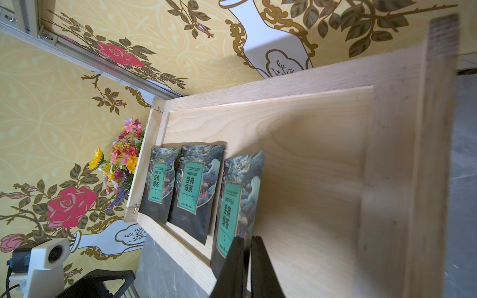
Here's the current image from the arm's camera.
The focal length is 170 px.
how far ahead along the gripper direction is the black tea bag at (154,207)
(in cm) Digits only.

10.7

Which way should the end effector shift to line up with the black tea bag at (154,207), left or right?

left

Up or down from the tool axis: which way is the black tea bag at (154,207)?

down

